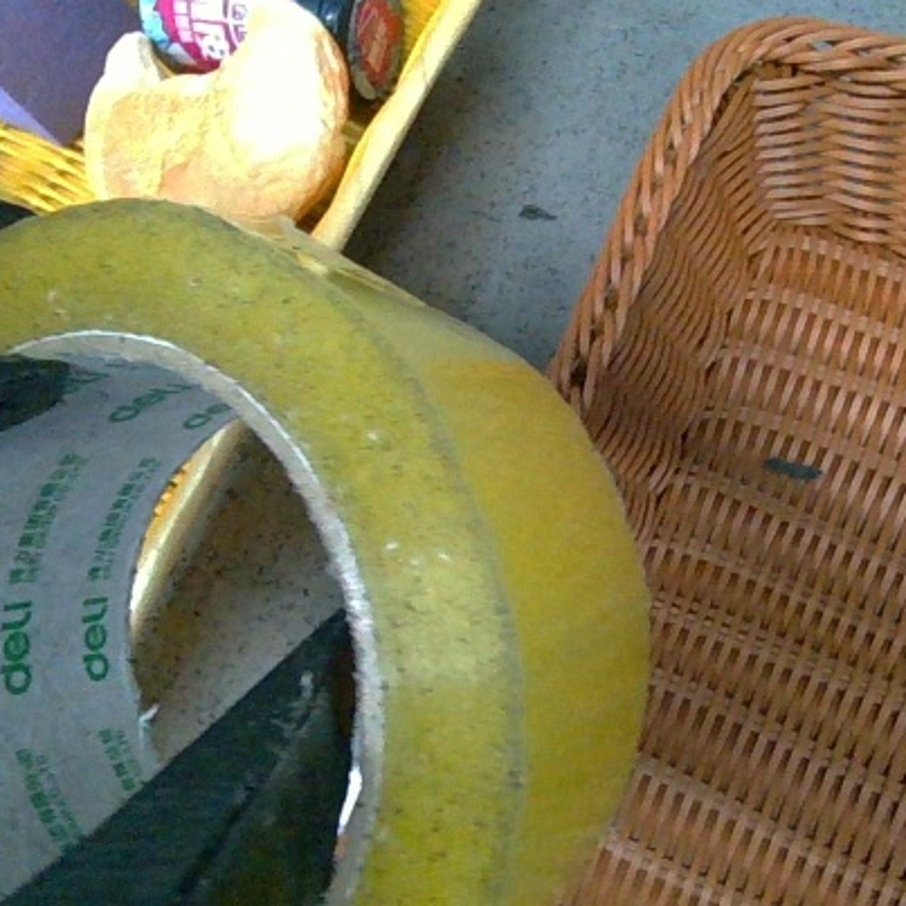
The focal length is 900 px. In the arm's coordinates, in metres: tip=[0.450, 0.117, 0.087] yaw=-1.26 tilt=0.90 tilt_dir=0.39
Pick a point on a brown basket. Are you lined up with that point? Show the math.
Brown basket: pixel (902, 129)
Spot straight below the gripper: (615, 632)
Error right in the picture ≈ 0.086 m
Error up in the picture ≈ 0.167 m
Picture right, in the arm's axes = (cos(yaw), sin(yaw)) = (cos(-1.26), sin(-1.26)) = (0.306, -0.952)
Picture up, in the arm's axes = (-sin(yaw), cos(yaw)) = (0.952, 0.306)
Move = error right * picture right + error up * picture up = 0.086 * (0.306, -0.952) + 0.167 * (0.952, 0.306) = (0.185, -0.031) m
Goal = tip + move = (0.450, 0.117) + (0.185, -0.031) = (0.635, 0.086) m
Distance to move = sqrt(0.185^2 + (-0.031)^2) = 0.188 m
Lined up (within 0.02 m)? 0.188 >= 0.02, so no
